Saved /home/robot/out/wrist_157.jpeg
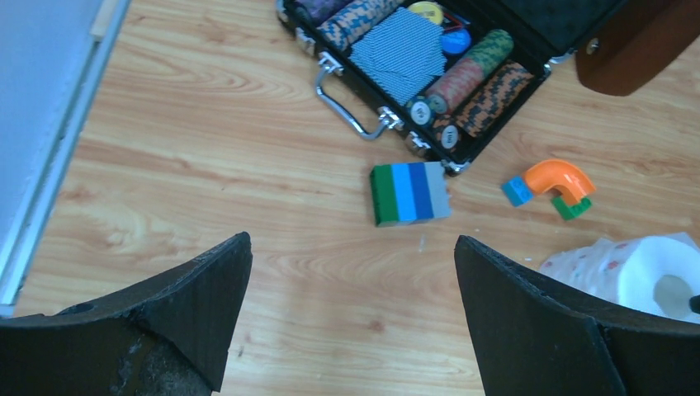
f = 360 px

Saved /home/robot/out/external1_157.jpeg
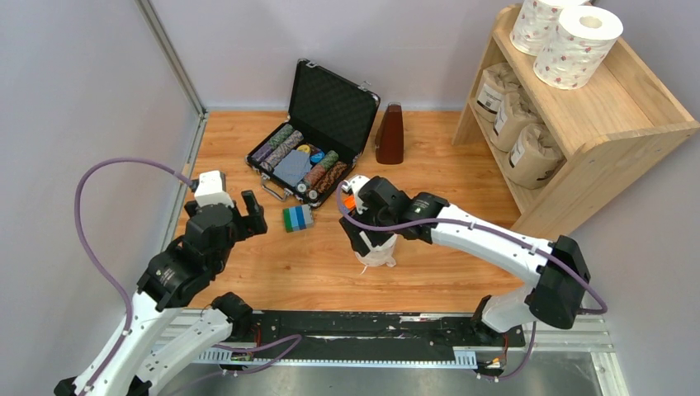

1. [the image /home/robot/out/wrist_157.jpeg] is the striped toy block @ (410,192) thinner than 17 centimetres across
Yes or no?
yes
